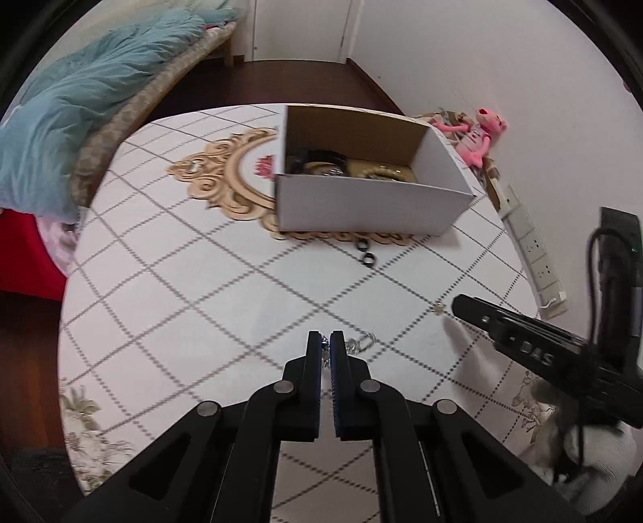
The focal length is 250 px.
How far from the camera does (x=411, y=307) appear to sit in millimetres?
211

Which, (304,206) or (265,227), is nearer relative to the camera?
(304,206)

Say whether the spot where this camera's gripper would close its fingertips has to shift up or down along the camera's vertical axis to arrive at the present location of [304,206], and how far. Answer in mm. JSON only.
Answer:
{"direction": "up", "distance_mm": 89}

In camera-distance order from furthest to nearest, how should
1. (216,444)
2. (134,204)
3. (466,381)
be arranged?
(134,204), (466,381), (216,444)

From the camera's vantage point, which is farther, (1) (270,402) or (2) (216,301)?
(2) (216,301)

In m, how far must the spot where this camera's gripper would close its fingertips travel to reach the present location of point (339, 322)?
0.067

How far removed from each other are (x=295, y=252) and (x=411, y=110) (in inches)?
51.94

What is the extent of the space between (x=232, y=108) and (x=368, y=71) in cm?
176.6

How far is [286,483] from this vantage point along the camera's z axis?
0.131 meters

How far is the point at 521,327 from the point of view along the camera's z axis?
100 mm

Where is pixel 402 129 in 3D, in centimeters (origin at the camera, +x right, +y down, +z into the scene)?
(9.4, -17.1, 24.8)

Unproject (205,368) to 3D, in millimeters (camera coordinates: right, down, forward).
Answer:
(-89, 72, 162)

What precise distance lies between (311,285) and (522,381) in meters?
0.260

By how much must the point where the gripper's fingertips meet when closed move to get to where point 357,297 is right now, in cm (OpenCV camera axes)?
(2.9, -1.4, 7.7)

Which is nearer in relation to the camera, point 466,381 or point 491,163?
point 466,381

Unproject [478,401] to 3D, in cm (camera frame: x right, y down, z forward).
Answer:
(14.7, 12.1, 17.7)

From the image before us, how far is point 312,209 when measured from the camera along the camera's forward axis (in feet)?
0.656

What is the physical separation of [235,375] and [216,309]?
0.055 metres

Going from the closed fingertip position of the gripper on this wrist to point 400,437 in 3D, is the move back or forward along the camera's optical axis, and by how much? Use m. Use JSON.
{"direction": "back", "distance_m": 0.082}

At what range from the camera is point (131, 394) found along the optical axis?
0.451ft

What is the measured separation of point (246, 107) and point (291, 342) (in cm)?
37.0

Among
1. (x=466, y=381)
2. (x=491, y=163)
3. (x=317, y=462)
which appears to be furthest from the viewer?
(x=491, y=163)

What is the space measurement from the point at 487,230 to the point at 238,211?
12.25 inches

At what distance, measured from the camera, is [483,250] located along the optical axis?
10.22 inches

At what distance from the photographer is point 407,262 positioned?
0.232 meters

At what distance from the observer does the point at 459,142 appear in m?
0.681

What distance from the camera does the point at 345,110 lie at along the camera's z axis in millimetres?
225
